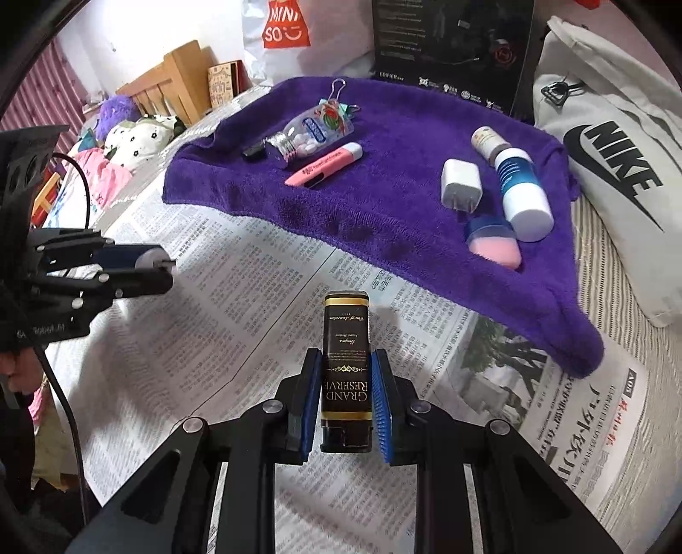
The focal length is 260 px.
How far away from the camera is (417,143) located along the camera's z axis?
21.6 centimetres

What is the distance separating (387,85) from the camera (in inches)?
9.04

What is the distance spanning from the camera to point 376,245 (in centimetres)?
15.0

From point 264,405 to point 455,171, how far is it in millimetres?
182

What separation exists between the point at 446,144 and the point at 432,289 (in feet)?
0.533

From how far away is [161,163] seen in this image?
278 millimetres

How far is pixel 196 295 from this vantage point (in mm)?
170

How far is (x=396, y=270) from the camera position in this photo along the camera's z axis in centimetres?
15.8

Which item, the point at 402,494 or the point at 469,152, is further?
the point at 469,152

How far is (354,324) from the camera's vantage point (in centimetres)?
12.7

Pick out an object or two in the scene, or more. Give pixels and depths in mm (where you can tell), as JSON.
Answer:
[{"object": "slatted wooden headboard", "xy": [171, 85]}, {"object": "black lighter", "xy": [346, 362], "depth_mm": 117}, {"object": "grey-and-white striped sheet", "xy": [618, 264]}, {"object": "purple towel", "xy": [384, 205], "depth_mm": 183}]

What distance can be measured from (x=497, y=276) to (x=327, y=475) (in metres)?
0.136

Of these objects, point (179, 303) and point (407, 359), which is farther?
point (179, 303)

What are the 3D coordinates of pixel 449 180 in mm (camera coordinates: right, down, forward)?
(71, -75, 160)

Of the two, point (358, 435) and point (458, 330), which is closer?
point (358, 435)

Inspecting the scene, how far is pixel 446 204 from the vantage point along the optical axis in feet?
0.574

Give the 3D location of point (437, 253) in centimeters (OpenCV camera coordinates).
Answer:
(4.7, -1.9, 13.0)

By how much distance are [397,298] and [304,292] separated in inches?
2.25
